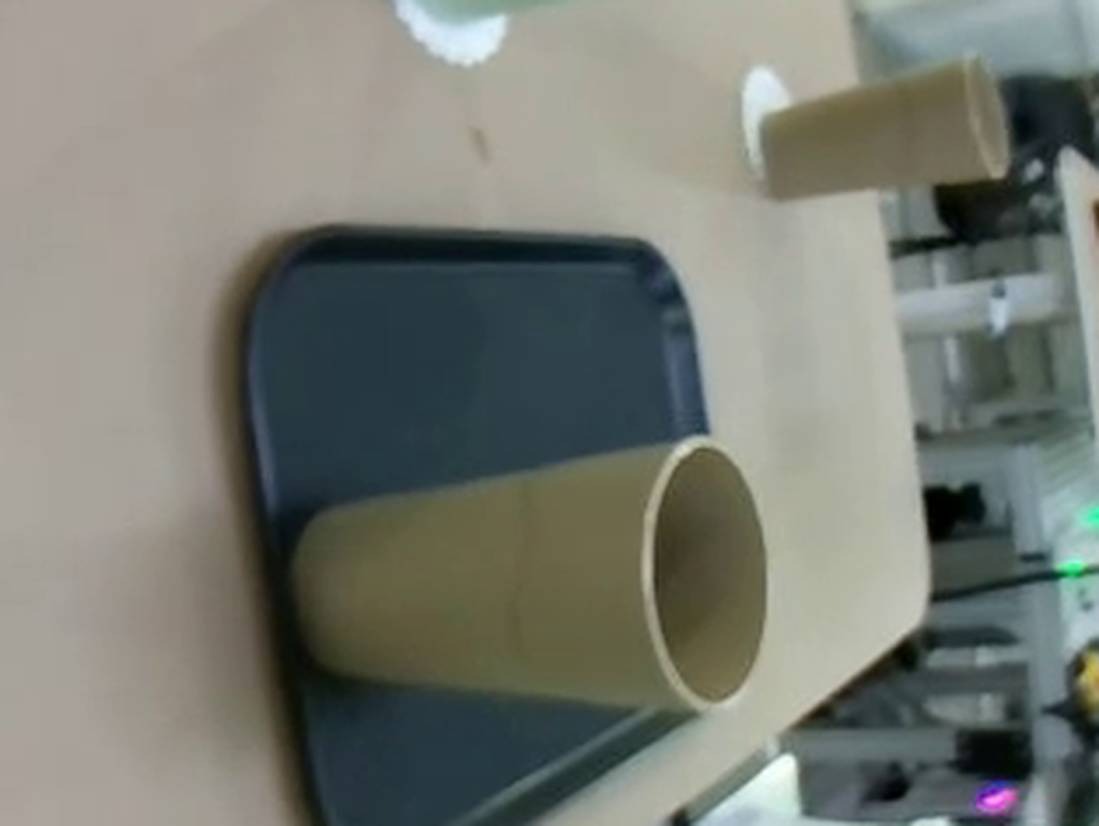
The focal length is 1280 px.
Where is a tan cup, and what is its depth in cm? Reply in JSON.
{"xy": [596, 582], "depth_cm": 36.6}
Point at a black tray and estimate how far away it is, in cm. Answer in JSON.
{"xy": [418, 358], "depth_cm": 52.9}
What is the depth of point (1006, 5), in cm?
343.4
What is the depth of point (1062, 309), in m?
2.143
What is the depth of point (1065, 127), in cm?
302.3
